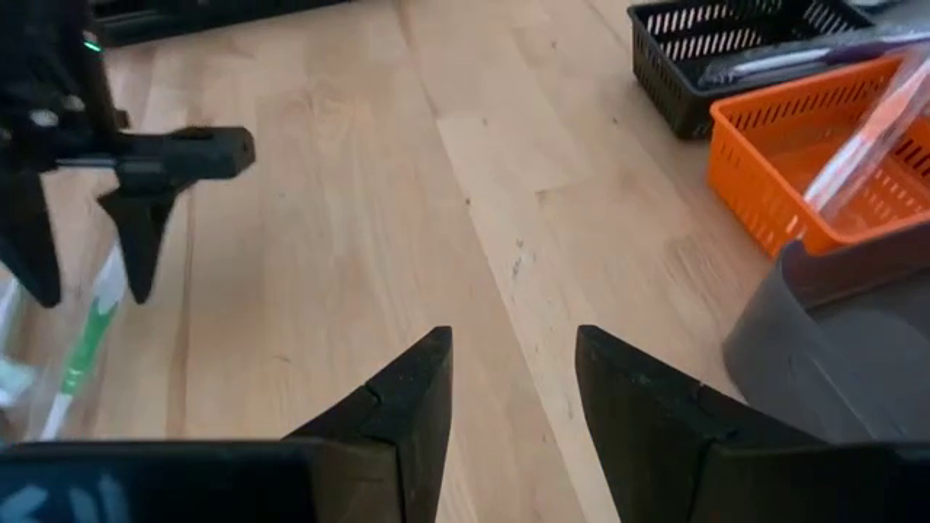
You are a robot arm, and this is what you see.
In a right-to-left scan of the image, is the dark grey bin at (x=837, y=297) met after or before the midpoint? before
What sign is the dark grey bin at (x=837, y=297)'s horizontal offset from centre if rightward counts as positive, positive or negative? positive
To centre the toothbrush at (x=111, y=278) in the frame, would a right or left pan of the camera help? left
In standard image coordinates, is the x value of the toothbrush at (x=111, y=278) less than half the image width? yes
